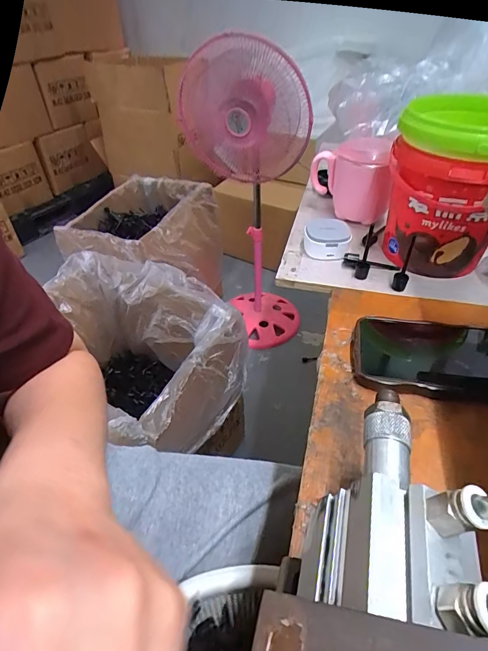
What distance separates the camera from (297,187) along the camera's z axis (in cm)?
157.1

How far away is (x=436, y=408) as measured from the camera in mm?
293

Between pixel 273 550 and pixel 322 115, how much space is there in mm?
1270

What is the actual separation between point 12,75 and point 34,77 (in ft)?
0.337

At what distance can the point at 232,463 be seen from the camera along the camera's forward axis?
45.5 centimetres

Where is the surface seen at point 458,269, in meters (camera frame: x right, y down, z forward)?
(0.232, -0.060, 0.415)

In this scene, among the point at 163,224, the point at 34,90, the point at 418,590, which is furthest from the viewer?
the point at 34,90

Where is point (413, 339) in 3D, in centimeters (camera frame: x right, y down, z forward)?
(21.2, 1.7, 48.0)

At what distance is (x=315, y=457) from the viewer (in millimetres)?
268

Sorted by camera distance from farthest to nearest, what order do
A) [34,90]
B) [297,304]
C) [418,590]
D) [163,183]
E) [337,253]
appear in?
[34,90], [297,304], [163,183], [337,253], [418,590]

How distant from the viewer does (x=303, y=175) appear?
1465mm

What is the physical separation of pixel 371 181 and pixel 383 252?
0.094 meters

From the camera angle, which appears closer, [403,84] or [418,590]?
[418,590]

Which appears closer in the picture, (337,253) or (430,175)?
(430,175)

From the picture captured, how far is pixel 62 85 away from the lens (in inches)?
78.91

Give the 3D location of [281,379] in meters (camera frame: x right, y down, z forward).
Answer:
(0.121, 0.177, 1.252)

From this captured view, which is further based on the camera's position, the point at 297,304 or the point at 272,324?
the point at 297,304

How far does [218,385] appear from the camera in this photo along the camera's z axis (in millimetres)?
709

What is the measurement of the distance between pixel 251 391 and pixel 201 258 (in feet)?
1.576

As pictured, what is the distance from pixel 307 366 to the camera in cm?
126.7

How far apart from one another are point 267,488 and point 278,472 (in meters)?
0.030

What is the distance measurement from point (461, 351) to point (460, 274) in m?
0.111

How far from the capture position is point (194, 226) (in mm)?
1239
